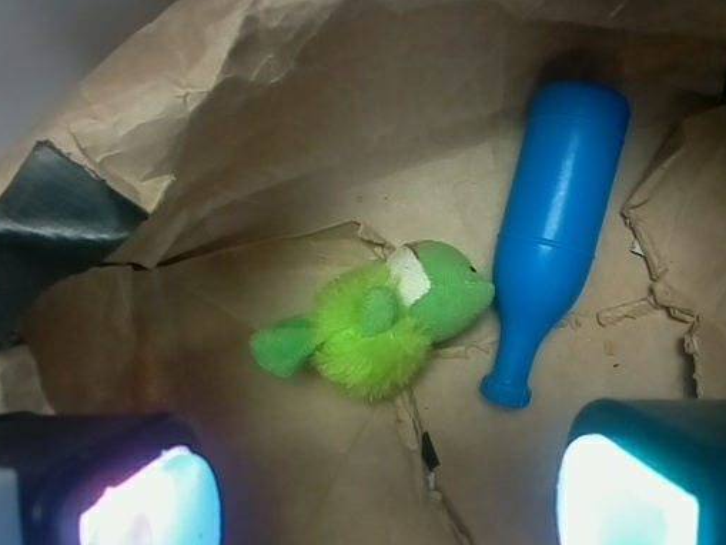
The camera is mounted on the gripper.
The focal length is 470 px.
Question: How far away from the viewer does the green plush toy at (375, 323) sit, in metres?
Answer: 0.145 metres.

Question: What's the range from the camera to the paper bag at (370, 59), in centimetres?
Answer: 14.3 centimetres.

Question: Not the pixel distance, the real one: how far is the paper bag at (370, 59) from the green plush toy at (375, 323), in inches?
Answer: 3.2 inches.

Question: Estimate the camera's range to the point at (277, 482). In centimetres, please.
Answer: 18.5 centimetres.

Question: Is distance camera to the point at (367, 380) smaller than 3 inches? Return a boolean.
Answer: False

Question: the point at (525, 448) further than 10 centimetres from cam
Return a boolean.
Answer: True

